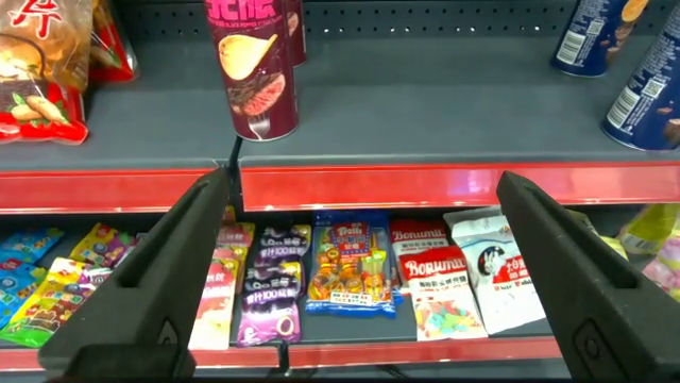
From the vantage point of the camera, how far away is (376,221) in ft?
2.46

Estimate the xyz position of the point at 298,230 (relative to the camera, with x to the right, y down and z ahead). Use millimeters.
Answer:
(-99, 70, 760)

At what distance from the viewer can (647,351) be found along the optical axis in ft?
0.22

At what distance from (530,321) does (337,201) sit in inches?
20.87

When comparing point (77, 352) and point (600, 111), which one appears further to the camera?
point (600, 111)

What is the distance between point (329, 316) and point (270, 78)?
18.66 inches

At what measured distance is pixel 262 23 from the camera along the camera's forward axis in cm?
26.1

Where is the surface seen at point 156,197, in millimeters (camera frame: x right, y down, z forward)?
(-168, -1, 310)

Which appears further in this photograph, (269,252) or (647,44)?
(269,252)

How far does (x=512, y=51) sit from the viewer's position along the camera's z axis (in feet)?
1.63

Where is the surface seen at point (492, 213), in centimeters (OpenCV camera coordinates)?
(31.7, 3.2, 74.0)

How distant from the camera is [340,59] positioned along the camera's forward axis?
47.7 cm

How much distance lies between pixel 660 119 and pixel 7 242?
1.16 m

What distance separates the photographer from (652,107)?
12.34 inches

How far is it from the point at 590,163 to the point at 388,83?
0.23 m

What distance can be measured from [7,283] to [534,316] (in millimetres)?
1100

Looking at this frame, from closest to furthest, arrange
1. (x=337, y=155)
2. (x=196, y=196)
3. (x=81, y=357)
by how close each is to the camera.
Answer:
(x=81, y=357)
(x=196, y=196)
(x=337, y=155)

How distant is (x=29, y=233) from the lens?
31.60 inches

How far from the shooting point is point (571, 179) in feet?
1.03

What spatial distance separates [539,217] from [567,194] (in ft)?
0.85

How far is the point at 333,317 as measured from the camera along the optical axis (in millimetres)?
638

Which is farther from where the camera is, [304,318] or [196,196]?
[304,318]

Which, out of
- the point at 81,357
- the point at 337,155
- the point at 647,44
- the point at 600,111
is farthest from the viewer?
the point at 647,44
